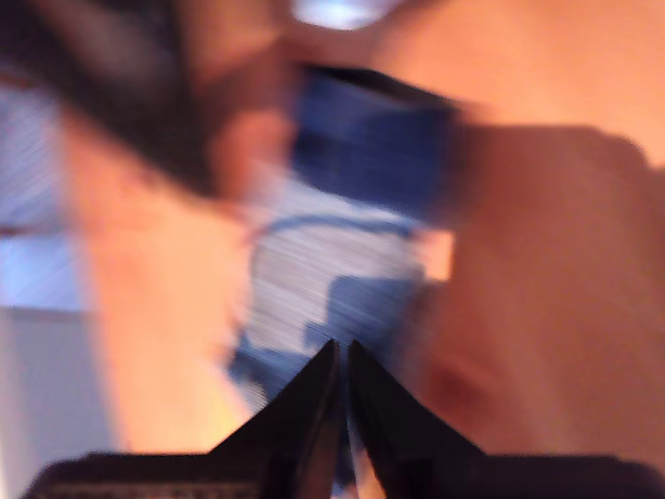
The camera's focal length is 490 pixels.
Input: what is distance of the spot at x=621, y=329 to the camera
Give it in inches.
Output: Roughly 6 inches
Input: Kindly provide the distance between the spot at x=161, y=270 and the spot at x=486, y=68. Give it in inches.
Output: Roughly 6 inches
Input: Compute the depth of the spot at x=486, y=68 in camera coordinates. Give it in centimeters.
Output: Roughly 18 centimeters
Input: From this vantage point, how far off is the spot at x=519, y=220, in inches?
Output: Roughly 7 inches
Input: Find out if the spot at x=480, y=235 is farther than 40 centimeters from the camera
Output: Nope
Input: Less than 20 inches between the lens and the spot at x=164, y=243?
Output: Yep
